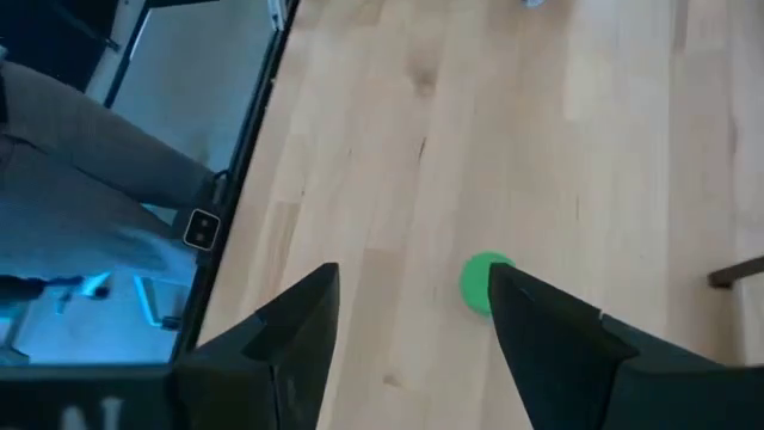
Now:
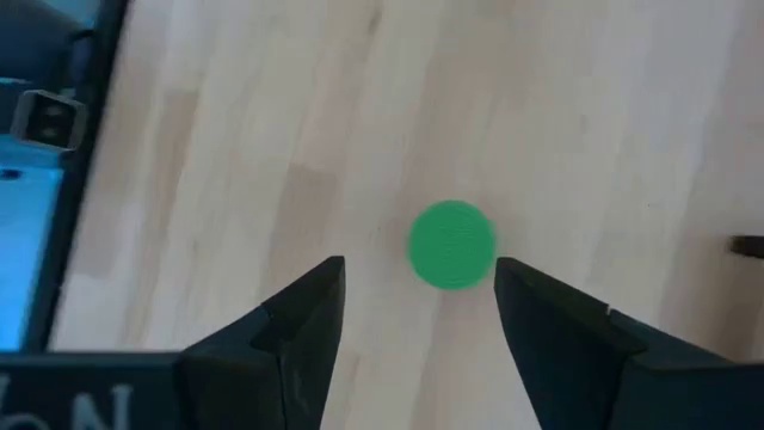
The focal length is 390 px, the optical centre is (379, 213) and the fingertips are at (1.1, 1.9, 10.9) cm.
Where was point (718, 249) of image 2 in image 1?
[700, 285]
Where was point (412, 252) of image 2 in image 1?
[463, 296]
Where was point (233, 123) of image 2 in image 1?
[324, 223]
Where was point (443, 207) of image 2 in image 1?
[480, 256]
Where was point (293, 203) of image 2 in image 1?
[369, 274]
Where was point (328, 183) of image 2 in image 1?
[395, 256]
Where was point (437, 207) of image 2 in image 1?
[476, 257]
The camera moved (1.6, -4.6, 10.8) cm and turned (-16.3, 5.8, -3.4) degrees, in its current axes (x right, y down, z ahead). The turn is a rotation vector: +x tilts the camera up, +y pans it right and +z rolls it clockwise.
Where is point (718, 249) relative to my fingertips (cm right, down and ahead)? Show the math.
Match in image 1: (700, 285)
Lens distortion: small
With the camera's turn undone = (700, 285) rotated by (16.3, -5.8, 3.4) degrees = (633, 188)
Parallax in x = 633 - 718 = -85 px
Pixels from centre = 633 - 379 = 254 px
Depth = (focal length · move right - pixels from centre · move ahead) / parallax = (390 · 1.6 - 254 · 10.8) / (-85) = (624 - 2743.2) / (-85) = -2119.2 / (-85) = 24.9 cm
Right of the camera ≈ 21.9 cm
Down from the camera ≈ 2.3 cm
Offset = (right, down, depth) - fingertips = (21.9, 2.3, 24.9) - (1.1, 1.9, 10.9) = (20.8, 0.4, 14.0) cm
If I closed now, would that point be between the fingertips? no
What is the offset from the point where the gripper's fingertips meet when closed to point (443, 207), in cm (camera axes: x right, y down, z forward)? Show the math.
Match in image 1: (480, 256)
Lens distortion: small
With the camera's turn undone = (480, 256) rotated by (16.3, -5.8, 3.4) degrees = (440, 149)
Parallax in y = 149 - 207 = -58 px
Pixels from centre = 149 - 213 = -64 px
Depth = (focal length · move down - pixels from centre · move ahead) / parallax = (390 · (-4.6) - (-64) · 10.8) / (-58) = (-1794 - (-691.2)) / (-58) = -1102.8 / (-58) = 19.0 cm
Right of the camera = (x - centre x) · depth / focal length = (443 - 379) · 19.0 / 390 = 3.1 cm
Down from the camera = (y - centre y) · depth / focal length = (207 - 213) · 19.0 / 390 = -0.3 cm
Offset = (right, down, depth) - fingertips = (3.1, -0.3, 19.0) - (1.1, 1.9, 10.9) = (2.0, -2.2, 8.1) cm
If I closed now, would that point be between the fingertips? no
